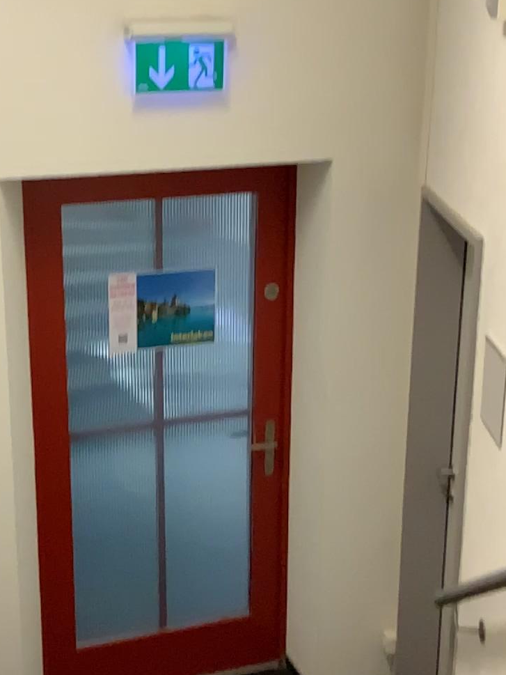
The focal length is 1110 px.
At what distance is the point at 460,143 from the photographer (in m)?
3.15

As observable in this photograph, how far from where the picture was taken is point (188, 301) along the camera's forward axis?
4.09 metres

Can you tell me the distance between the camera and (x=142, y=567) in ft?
14.1

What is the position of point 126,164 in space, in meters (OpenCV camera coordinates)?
(-0.40, -0.55, 3.49)

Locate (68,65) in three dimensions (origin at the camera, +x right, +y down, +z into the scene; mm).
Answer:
(-562, -830, 3353)

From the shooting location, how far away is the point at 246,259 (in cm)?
422

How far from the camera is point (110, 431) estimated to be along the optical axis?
419 centimetres

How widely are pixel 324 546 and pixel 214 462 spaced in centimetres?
54

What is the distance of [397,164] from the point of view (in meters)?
3.92

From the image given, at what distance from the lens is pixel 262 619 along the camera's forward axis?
14.8 feet

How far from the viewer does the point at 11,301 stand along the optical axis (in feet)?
12.2

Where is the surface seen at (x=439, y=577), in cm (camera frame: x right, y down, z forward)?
(66, 85, 400)

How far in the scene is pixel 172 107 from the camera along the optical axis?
11.5ft
